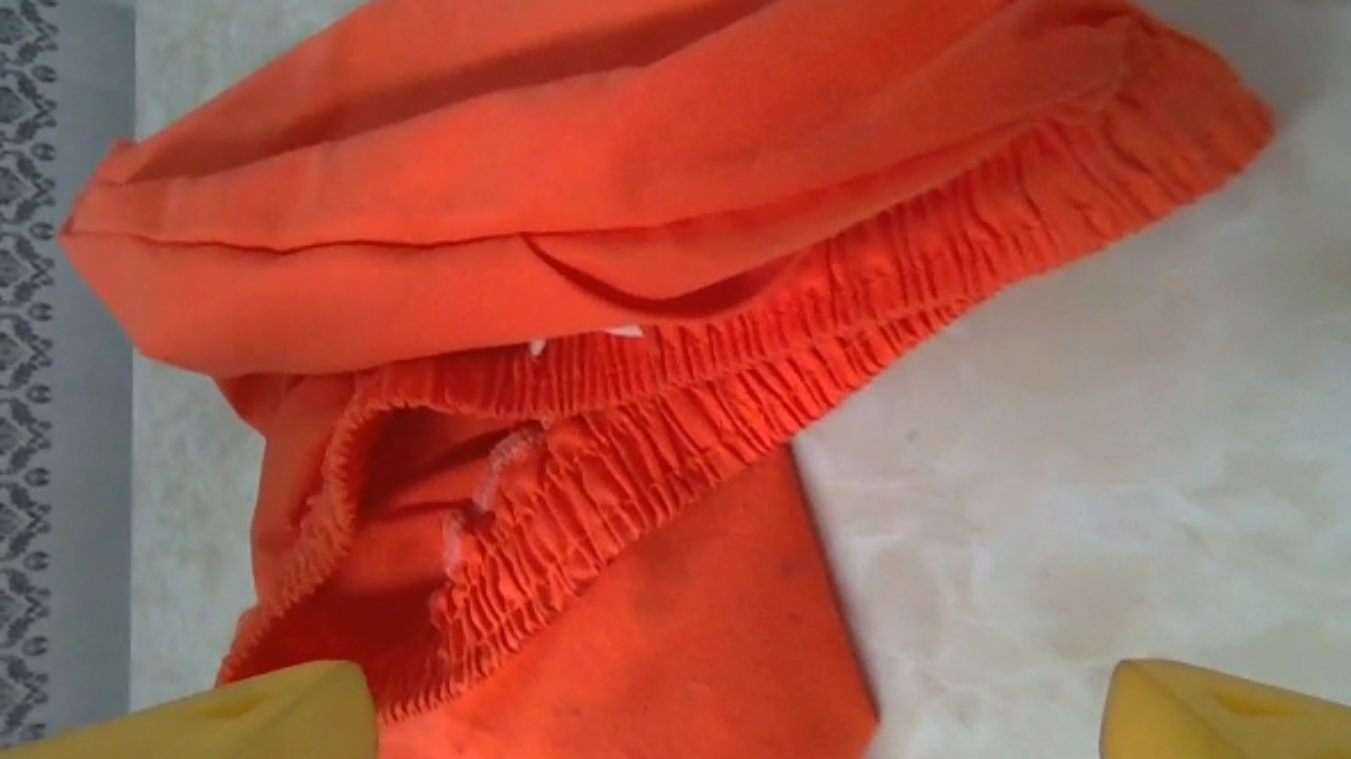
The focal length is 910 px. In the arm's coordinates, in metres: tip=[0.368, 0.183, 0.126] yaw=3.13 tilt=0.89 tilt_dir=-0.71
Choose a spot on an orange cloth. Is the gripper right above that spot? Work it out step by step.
Orange cloth: pixel (767, 131)
Going straight down, the gripper lands at: (1135, 574)
Error right in the picture ≈ -0.042 m
Error up in the picture ≈ 0.084 m
Picture right, in the arm's axes = (cos(yaw), sin(yaw)) = (cos(3.13), sin(3.13)) = (-1.000, 0.012)
Picture up, in the arm's axes = (-sin(yaw), cos(yaw)) = (-0.012, -1.000)
Move = error right × picture right + error up × picture up = -0.042 × (-1.000, 0.012) + 0.084 × (-0.012, -1.000) = (0.041, -0.085) m
Goal = tip + move = (0.368, 0.183) + (0.041, -0.085) = (0.409, 0.098) m
Length of the move = √(0.041² + (-0.085)²) = 0.094 m
Lined up (within 0.02 m)? 0.094 ≥ 0.02, so no
